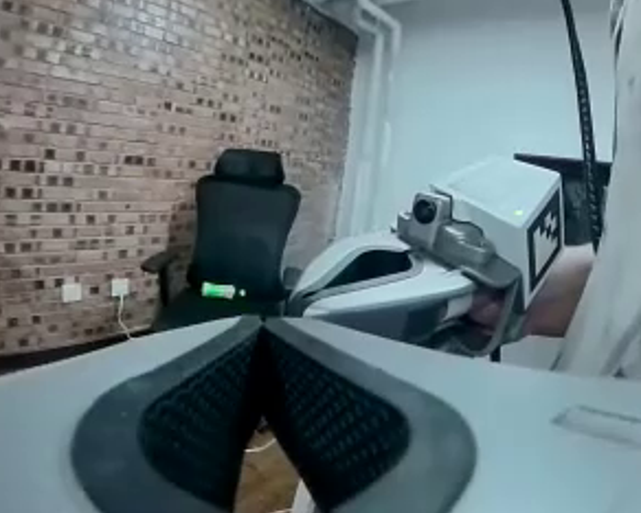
lens-to-spot at (341,459) distance ... 0.09 m
the spot at (95,42)-the spot at (240,71) closer to camera ... the spot at (95,42)
the spot at (275,240) vs the spot at (453,51) closest ... the spot at (275,240)
the spot at (95,261) camera distance ... 1.39 m
the spot at (246,174) distance to camera ... 1.50 m
straight-line distance the spot at (341,459) to the spot at (240,71) ... 2.02 m
